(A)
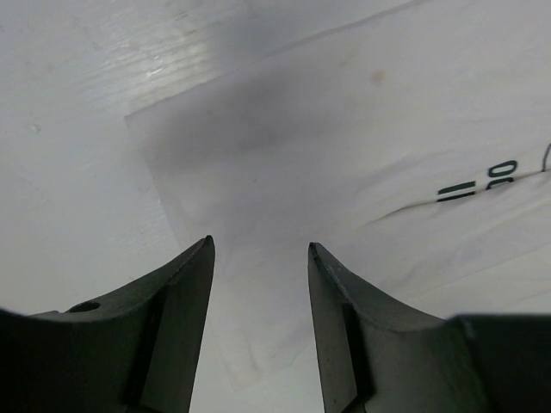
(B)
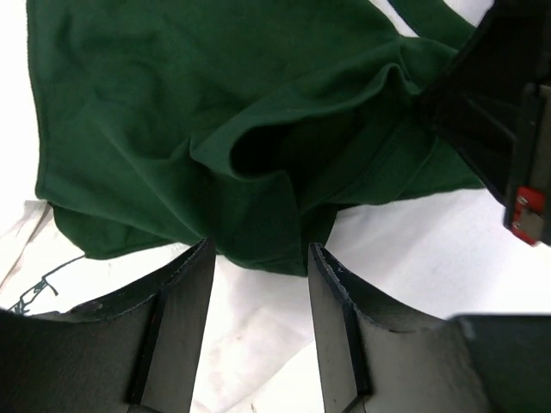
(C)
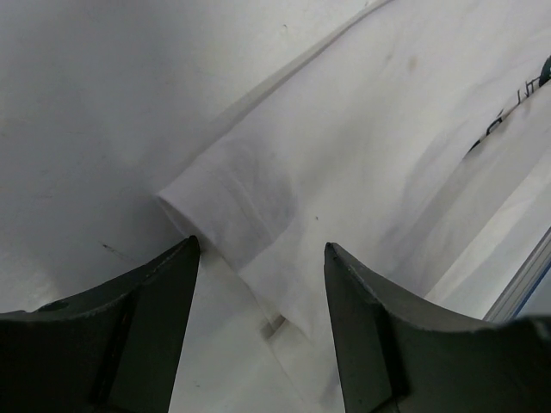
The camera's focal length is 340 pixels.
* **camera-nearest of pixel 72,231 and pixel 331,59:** Pixel 72,231.
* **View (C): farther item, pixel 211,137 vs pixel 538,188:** Pixel 538,188.
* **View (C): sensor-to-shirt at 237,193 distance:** 15.5 cm.
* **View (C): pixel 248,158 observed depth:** 15.2 cm.
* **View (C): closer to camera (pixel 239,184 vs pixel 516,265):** Pixel 239,184.
